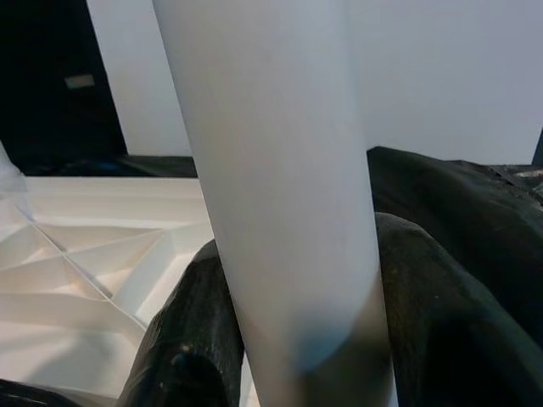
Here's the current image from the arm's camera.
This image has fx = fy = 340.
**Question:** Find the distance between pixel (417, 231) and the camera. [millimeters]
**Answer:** approximately 72 millimeters

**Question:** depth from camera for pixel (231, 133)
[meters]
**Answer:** approximately 0.058 meters

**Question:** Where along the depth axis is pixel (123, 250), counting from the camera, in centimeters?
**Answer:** approximately 34.4 centimeters

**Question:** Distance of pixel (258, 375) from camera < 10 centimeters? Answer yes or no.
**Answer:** yes

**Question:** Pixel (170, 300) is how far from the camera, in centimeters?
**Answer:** approximately 6.5 centimeters

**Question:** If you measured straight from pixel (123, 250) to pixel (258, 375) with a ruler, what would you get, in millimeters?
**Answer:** approximately 308 millimeters

